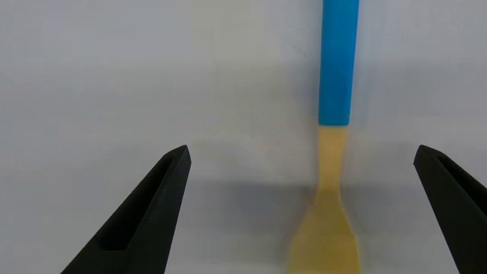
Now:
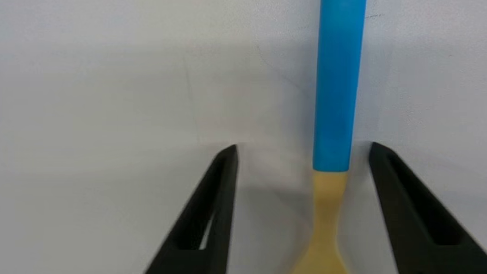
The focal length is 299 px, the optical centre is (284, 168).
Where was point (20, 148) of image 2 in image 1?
[67, 114]
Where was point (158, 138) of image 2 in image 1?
[186, 103]
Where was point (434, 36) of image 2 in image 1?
[420, 10]
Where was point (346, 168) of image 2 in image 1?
[347, 122]
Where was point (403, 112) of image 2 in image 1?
[395, 76]
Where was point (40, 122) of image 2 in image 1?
[86, 90]
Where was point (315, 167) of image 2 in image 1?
[320, 121]
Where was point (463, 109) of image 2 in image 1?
[446, 73]
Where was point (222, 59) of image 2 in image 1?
[242, 32]
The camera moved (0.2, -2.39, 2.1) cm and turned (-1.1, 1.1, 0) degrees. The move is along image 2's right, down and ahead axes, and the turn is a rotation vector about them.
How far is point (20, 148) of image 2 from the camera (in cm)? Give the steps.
In image 1: (67, 114)
Lens distortion: small
With the camera's turn undone = (67, 114) rotated by (1.1, -1.1, 0) degrees = (57, 107)
Parallax in y = 107 - 148 = -41 px
Pixels from centre = 107 - 168 = -61 px
Depth = (focal length × move down - pixels from centre × move ahead) / parallax = (299 × (-2.39) - (-61) × 2.1) / (-41) = (-714.61 - (-128.1)) / (-41) = -586.51 / (-41) = 14.3 cm
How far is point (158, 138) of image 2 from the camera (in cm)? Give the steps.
In image 1: (186, 103)
Lens distortion: small
With the camera's turn undone = (186, 103) rotated by (1.1, -1.1, 0) degrees = (179, 97)
Parallax in y = 97 - 138 = -41 px
Pixels from centre = 97 - 168 = -71 px
Depth = (focal length × move down - pixels from centre × move ahead) / parallax = (299 × (-2.39) - (-71) × 2.1) / (-41) = (-714.61 - (-149.1)) / (-41) = -565.51 / (-41) = 13.8 cm
